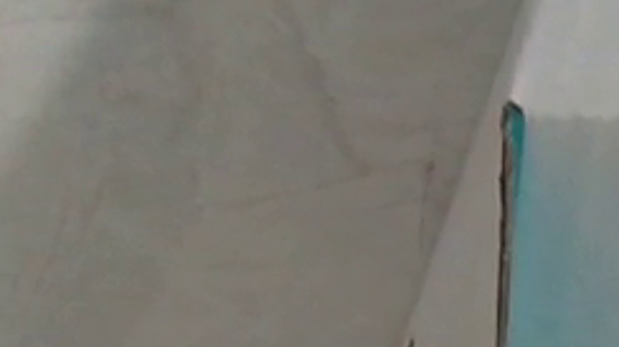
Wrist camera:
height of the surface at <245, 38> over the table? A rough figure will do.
~0 in
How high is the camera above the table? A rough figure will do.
~8 in
